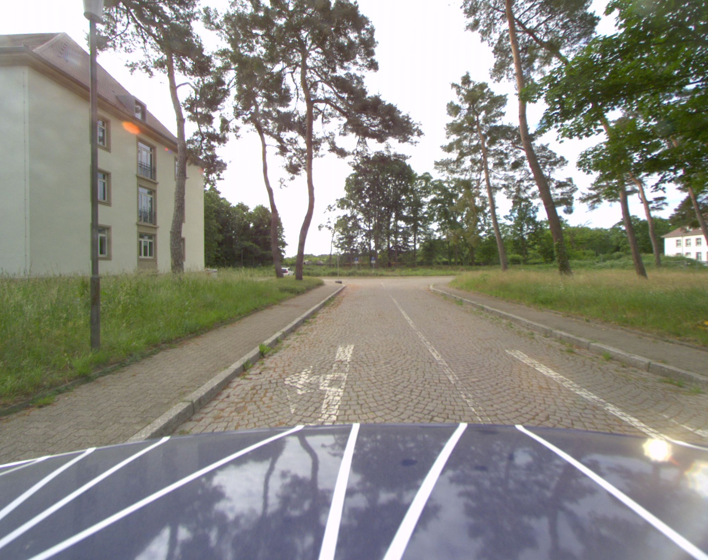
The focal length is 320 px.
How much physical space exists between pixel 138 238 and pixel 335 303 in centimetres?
1768

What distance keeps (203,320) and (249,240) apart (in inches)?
2778

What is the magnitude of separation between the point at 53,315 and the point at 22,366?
4.22 feet

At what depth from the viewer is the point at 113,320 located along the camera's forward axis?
5.09 meters

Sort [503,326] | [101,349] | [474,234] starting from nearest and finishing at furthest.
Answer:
[101,349] < [503,326] < [474,234]

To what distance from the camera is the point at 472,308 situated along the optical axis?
1245 centimetres

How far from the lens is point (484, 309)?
11.6 m

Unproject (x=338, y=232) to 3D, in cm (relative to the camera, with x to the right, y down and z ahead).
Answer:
(-353, -1176, 7670)

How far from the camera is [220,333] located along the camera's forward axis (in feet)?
24.9

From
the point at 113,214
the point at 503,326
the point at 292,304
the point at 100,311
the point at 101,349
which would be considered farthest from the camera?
the point at 113,214

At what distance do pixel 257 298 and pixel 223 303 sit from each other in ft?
8.01

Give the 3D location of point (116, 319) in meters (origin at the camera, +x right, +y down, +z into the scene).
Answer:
(-3.78, 0.63, 5.15)

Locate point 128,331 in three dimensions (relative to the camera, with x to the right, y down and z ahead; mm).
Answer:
(-3972, 893, 5697)

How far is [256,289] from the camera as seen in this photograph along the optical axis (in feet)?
39.7

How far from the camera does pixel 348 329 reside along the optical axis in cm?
856

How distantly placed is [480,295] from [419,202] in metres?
61.9

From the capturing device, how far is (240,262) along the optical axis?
242ft

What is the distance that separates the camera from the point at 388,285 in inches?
1049

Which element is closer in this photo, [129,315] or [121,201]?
[129,315]

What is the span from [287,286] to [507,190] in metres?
29.8

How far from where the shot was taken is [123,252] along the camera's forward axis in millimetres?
21887

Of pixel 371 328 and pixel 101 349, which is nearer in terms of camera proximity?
pixel 101 349

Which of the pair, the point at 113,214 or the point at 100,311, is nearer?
the point at 100,311
